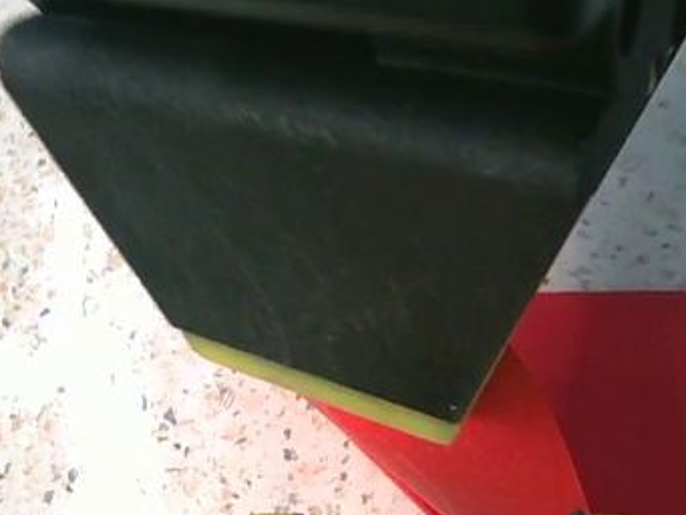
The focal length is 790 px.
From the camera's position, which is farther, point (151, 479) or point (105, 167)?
point (151, 479)

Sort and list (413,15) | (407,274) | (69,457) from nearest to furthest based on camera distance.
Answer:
1. (413,15)
2. (407,274)
3. (69,457)

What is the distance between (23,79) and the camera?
0.076 metres

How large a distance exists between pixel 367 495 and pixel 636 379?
0.067 metres

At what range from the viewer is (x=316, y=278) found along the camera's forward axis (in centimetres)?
7.3

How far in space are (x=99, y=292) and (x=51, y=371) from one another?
0.072ft

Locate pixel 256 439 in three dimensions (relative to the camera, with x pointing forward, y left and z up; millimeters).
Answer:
(188, 20, -43)

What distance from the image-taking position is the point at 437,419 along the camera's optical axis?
0.078 m

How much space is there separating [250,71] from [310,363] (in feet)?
0.107

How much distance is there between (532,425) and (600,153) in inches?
2.42

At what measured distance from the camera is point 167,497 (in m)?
0.187

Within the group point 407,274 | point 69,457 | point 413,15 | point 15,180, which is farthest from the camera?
point 15,180

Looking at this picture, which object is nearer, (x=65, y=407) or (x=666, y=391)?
(x=666, y=391)

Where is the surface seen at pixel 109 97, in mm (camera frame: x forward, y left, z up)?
(71, 20, 14)

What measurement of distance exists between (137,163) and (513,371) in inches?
2.25

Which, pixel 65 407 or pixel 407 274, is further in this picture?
pixel 65 407

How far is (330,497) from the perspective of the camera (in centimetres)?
18.2

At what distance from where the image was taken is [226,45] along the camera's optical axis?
0.067 meters

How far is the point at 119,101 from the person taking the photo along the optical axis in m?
0.070

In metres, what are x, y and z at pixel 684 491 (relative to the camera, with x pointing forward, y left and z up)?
(0.163, -0.074, -0.051)

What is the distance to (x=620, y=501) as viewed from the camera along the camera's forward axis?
0.164 metres

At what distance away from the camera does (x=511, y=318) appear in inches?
2.49

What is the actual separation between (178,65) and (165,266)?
2.5 centimetres
